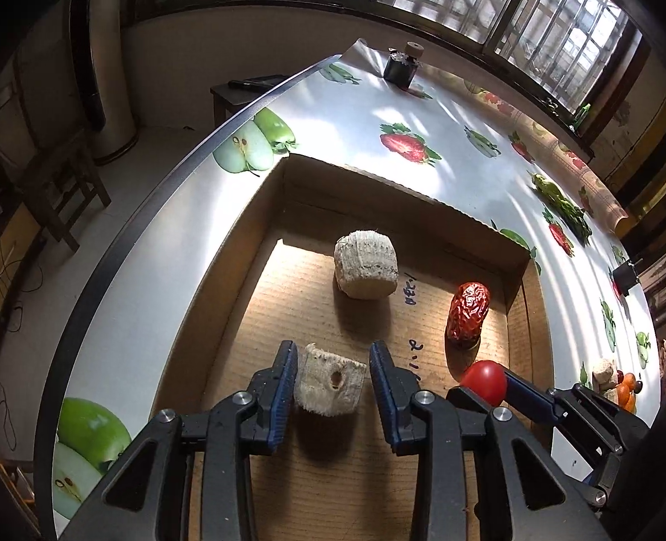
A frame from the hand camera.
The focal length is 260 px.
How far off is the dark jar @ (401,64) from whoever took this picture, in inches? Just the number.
14.2
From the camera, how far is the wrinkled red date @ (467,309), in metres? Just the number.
0.141
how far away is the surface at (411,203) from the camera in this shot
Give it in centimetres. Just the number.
16.4
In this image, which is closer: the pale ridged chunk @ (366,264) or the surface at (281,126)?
pale ridged chunk @ (366,264)
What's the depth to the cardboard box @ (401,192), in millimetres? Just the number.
160
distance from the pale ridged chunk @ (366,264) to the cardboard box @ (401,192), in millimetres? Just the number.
61
